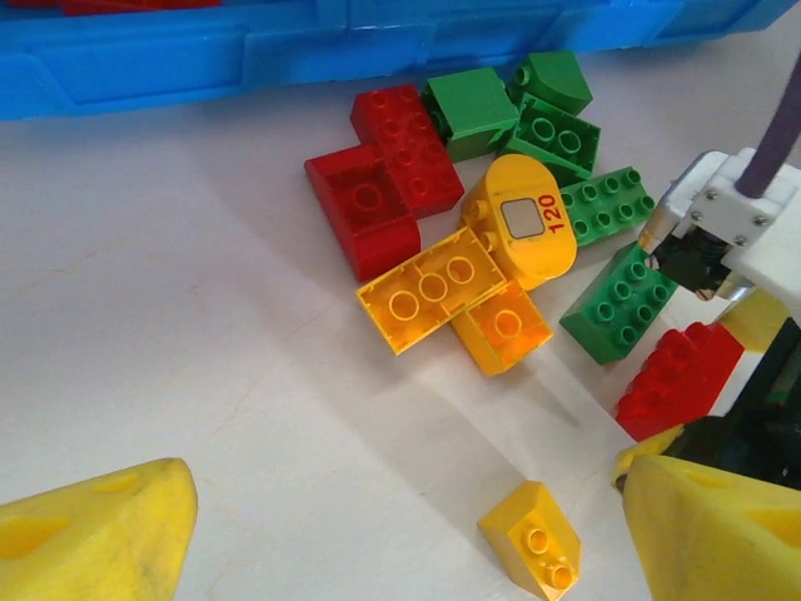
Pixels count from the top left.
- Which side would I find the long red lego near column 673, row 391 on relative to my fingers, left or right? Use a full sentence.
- To line up with the long red lego near column 673, row 391, the gripper must shift right.
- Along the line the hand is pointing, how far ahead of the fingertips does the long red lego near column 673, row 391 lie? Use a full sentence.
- Measured along the approach axis, the fingertips are short of the long red lego near column 673, row 391 by 0.123 meters.
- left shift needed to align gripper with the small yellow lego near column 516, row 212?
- no
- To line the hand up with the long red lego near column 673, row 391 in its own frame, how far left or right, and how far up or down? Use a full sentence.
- To center the long red lego near column 673, row 391 on the tool axis, the gripper moves 0.128 meters to the right and 0.068 meters down.
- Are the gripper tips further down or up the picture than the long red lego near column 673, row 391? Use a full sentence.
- The gripper tips are further down in the picture.
